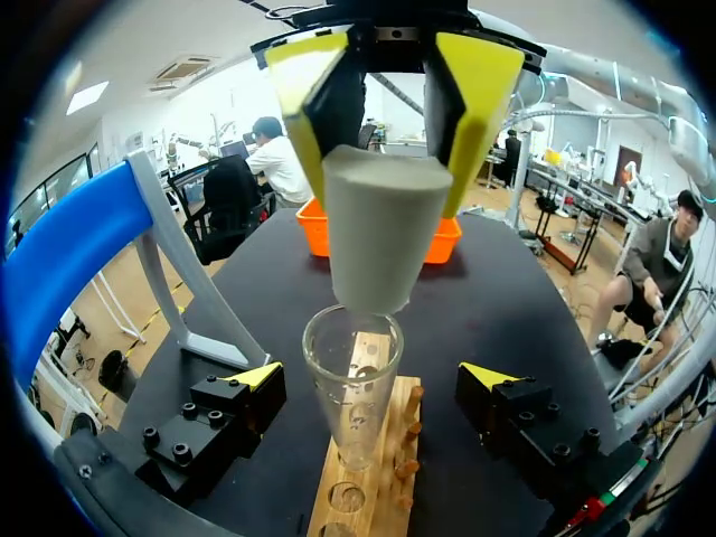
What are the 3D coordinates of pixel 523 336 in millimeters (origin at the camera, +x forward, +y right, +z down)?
(290, 225, 83)

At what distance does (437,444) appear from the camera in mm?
188

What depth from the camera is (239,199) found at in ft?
3.289

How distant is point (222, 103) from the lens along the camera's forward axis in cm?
388.8

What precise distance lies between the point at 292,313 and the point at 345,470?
0.231 metres

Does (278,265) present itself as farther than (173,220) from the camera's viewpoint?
Yes

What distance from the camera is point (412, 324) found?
31.9 centimetres

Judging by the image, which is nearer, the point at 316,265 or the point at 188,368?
the point at 188,368

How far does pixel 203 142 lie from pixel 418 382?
9.370ft

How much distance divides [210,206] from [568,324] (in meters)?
1.417

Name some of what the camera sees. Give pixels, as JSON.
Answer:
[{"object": "test tube", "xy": [351, 392]}]

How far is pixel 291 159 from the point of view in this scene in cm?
150.1

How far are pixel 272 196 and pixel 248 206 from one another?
276mm

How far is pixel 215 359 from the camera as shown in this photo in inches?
10.18

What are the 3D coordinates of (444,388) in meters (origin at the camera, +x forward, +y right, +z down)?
(0.240, 0.085, 0.124)

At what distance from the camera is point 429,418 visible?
213mm

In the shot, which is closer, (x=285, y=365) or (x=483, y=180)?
(x=285, y=365)

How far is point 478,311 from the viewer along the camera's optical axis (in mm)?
333
